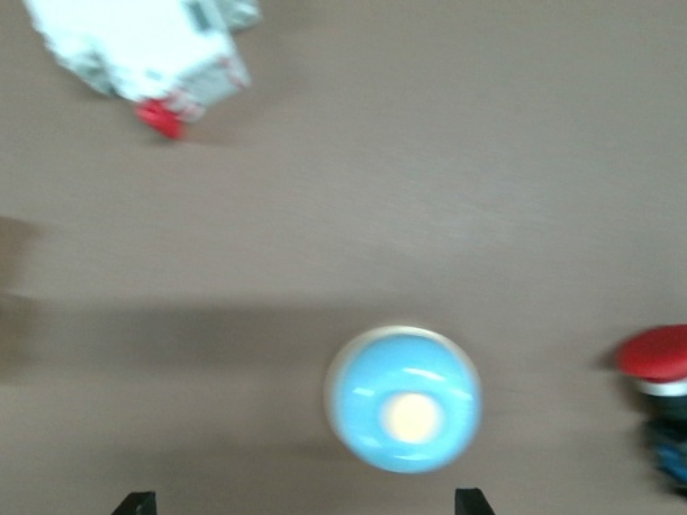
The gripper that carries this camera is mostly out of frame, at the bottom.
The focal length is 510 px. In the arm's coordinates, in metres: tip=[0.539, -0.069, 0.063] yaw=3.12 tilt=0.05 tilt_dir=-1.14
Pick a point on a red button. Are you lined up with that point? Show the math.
Red button: at (666, 353)
Going straight down, the gripper lands at: (317, 434)
Gap right in the picture ≈ 0.144 m
Gap up in the picture ≈ 0.040 m
Picture right, in the arm's axes = (cos(yaw), sin(yaw)) = (cos(3.12), sin(3.12)) = (-1.000, 0.022)
Picture up, in the arm's axes = (-sin(yaw), cos(yaw)) = (-0.022, -1.000)
Move = gap right × picture right + gap up × picture up = 0.144 × (-1.000, 0.022) + 0.040 × (-0.022, -1.000) = (-0.145, -0.037) m
Goal = tip + move = (0.539, -0.069) + (-0.145, -0.037) = (0.394, -0.106) m
Distance to move = √((-0.145)² + (-0.037)²) = 0.150 m
Lined up (within 0.02 m)? 0.150 ≥ 0.02, so no
